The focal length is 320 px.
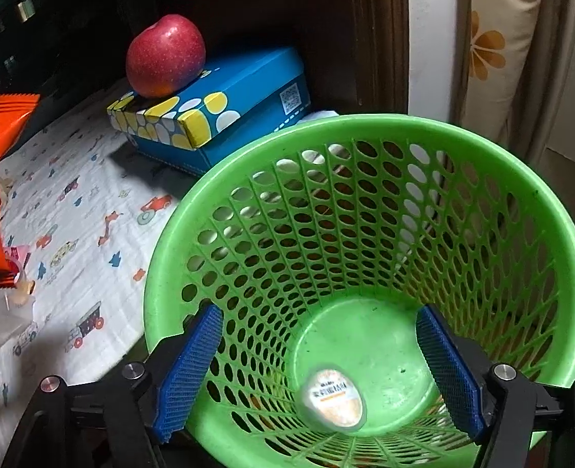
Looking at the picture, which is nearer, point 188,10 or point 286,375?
point 286,375

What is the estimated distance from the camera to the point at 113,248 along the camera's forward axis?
28.5 cm

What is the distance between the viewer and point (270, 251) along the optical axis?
30.6cm

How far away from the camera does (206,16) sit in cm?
36.0

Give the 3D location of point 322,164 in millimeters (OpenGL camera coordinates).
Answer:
(30, 60, -267)

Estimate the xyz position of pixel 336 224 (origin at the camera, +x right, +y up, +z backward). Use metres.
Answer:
(0.049, 0.010, -0.314)

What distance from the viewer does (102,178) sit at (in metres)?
0.394

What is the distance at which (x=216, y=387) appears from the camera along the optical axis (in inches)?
6.56

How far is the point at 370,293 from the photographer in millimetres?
392

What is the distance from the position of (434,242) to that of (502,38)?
0.379m

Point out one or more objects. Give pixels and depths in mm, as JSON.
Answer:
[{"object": "apple", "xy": [166, 55], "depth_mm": 248}, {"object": "basket", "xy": [368, 140], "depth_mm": 250}, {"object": "box", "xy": [214, 109], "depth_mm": 249}]

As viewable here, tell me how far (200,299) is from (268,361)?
12.6cm

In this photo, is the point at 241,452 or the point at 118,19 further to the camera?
the point at 118,19

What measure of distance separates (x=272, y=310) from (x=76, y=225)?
10.69 inches

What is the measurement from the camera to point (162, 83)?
265 millimetres

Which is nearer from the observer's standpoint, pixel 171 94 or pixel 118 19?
pixel 171 94

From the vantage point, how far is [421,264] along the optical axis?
0.324 metres

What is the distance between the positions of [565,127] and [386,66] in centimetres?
29.9
